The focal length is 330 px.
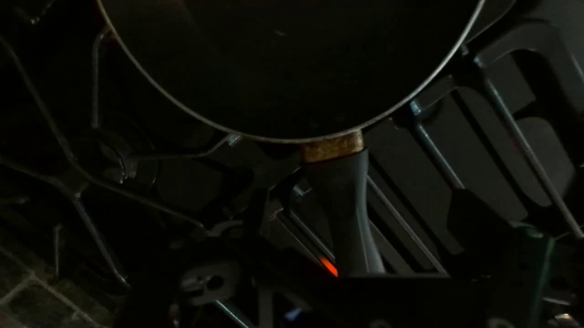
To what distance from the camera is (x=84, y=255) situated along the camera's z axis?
0.334 metres

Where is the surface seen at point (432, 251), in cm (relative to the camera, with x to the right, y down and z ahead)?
(15.5, 9.6, 37.4)

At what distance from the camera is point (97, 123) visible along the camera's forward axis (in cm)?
24.6

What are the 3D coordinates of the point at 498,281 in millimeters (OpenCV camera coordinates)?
(52, 29, 85)

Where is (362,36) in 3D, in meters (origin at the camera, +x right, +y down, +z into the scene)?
(0.045, -0.084, 0.218)

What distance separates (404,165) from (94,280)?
0.342m

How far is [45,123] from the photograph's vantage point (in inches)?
10.98

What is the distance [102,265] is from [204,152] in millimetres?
197

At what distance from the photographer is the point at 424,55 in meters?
0.188

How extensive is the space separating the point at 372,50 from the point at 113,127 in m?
0.225

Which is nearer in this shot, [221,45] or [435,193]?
[221,45]

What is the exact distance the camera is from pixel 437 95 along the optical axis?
249 millimetres

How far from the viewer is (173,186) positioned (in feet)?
1.011

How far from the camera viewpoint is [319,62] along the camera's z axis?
223 millimetres

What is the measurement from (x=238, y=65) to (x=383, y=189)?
213 millimetres

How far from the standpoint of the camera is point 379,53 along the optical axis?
21.0 cm

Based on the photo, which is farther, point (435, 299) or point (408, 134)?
point (408, 134)

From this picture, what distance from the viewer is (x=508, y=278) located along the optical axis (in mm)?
86

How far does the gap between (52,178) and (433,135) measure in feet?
1.122

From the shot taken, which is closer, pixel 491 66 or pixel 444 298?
pixel 444 298

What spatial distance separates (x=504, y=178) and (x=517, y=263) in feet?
1.009

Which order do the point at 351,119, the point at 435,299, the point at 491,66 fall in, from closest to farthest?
the point at 435,299, the point at 351,119, the point at 491,66

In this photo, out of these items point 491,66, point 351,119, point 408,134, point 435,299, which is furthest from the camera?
point 408,134
